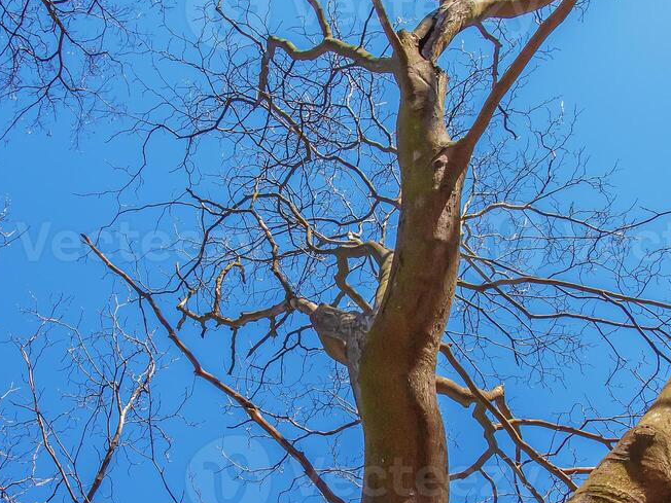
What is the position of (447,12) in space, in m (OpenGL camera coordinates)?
(0.47, 1.01, -3.80)

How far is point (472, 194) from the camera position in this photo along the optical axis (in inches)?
192

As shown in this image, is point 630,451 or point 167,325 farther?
point 167,325

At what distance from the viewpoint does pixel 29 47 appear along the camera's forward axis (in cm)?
394

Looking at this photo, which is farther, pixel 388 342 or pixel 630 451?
pixel 388 342

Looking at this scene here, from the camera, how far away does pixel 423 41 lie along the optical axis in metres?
3.62

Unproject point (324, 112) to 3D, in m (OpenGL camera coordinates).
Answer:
(-0.06, 0.76, -4.84)

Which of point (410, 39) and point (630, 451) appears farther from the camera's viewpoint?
point (410, 39)

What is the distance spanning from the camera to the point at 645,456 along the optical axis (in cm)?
206

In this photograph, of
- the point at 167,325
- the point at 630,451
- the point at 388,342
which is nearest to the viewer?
the point at 630,451

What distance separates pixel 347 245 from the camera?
4466mm

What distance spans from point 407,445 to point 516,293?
2.31 meters

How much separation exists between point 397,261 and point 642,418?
787 mm

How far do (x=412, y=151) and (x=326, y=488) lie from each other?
43.9 inches

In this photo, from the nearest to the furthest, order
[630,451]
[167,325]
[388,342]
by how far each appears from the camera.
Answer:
1. [630,451]
2. [388,342]
3. [167,325]

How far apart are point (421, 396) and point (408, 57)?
43.9 inches

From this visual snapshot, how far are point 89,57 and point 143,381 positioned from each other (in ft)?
5.13

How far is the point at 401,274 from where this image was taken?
2534 millimetres

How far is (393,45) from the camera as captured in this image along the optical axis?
267cm

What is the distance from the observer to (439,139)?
2.88 metres

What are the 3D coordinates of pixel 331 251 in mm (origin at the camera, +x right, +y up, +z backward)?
(-20, -2, -4473)

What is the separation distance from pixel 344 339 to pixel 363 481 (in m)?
0.96

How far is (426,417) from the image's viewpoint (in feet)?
8.06
